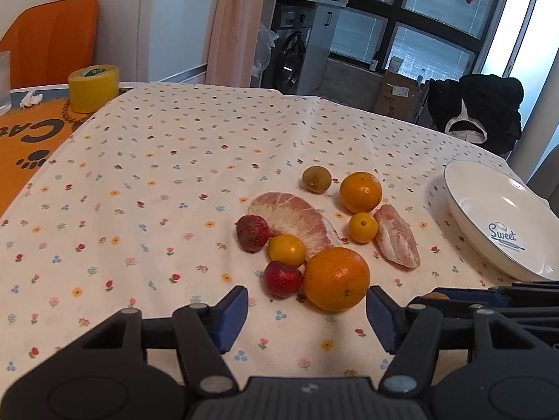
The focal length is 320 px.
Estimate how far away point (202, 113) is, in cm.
38.8
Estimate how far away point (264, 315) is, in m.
0.193
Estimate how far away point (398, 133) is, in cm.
49.1
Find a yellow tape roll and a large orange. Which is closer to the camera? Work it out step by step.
Yellow tape roll: at (93, 88), depth ≈ 32.8 cm
Large orange: at (337, 279), depth ≈ 18.9 cm
Comparison: 18.9 < 32.8
Answer: large orange
